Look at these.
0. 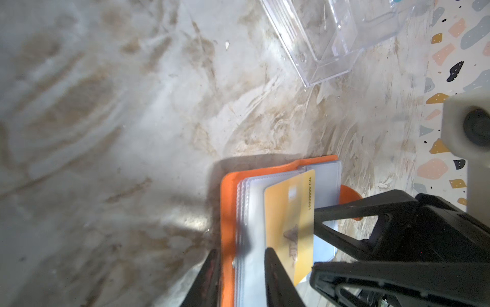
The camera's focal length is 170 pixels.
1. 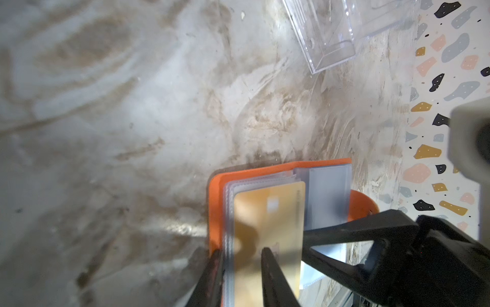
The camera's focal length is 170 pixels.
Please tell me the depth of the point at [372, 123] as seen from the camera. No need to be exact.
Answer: 27 centimetres
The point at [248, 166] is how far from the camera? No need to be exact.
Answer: 11 centimetres
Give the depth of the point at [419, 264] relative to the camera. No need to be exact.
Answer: 11 centimetres
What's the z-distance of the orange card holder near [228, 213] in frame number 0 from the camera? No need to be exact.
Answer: 10 centimetres
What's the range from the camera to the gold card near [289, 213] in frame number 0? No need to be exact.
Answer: 12 centimetres
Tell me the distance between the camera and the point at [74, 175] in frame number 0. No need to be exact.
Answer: 6 centimetres
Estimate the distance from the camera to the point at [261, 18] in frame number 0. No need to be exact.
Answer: 11 centimetres
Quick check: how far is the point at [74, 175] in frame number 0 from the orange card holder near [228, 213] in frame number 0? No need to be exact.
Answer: 7 centimetres
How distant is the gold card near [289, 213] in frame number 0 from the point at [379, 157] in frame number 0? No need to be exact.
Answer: 25 centimetres
